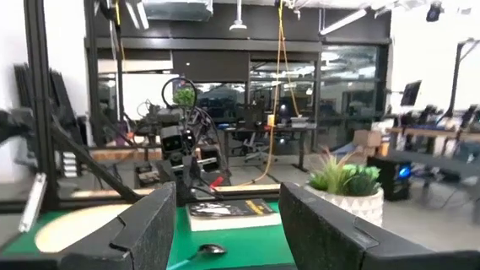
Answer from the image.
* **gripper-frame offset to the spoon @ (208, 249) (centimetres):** 1.0 to the left, 29.2 down, 31.6 forward
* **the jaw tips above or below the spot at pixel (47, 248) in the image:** above
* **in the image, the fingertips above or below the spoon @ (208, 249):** above
